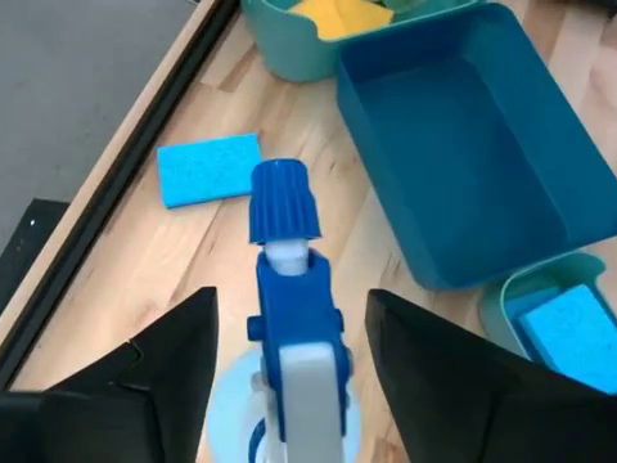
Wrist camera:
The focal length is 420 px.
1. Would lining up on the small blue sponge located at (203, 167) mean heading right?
no
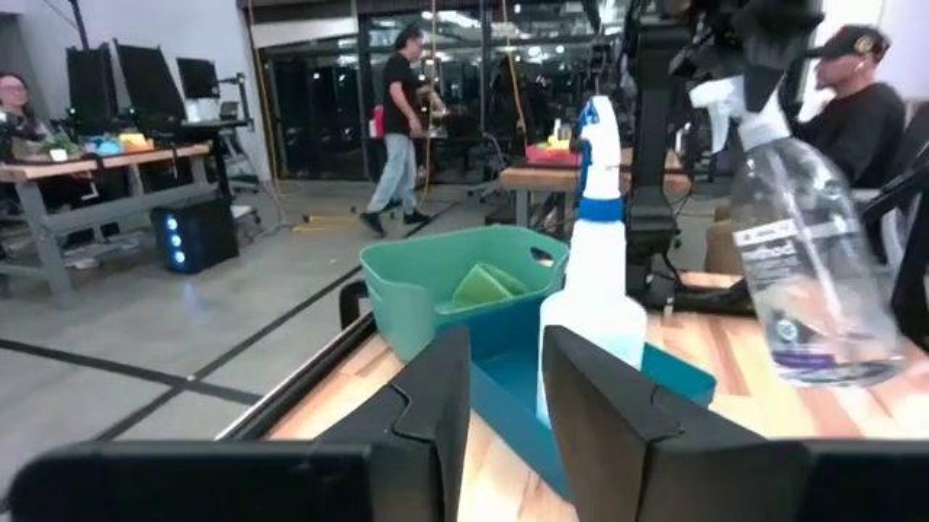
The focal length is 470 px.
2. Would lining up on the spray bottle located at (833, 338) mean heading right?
yes
